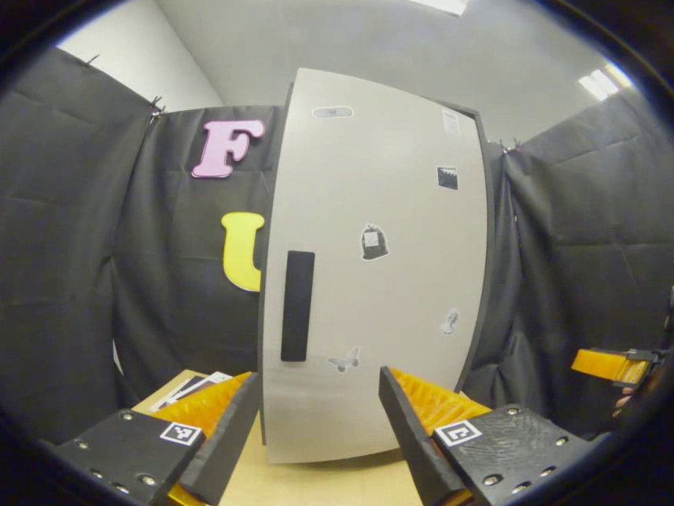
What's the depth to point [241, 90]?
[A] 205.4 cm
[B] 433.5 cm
[A]
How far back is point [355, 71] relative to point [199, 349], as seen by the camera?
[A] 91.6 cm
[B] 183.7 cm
[A]
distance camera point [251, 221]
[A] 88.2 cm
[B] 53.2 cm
[A]
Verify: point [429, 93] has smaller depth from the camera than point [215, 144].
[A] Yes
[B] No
[B]
